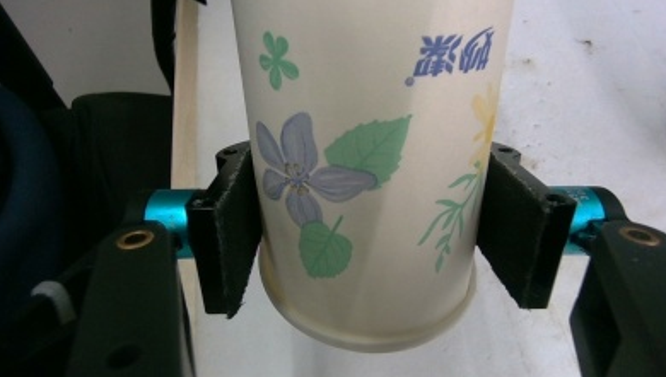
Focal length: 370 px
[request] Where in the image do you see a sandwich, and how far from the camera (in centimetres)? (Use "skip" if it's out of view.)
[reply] skip
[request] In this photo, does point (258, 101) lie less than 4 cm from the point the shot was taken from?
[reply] No
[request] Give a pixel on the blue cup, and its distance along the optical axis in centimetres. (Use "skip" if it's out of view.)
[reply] skip
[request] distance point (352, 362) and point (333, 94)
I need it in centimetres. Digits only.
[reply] 13.1
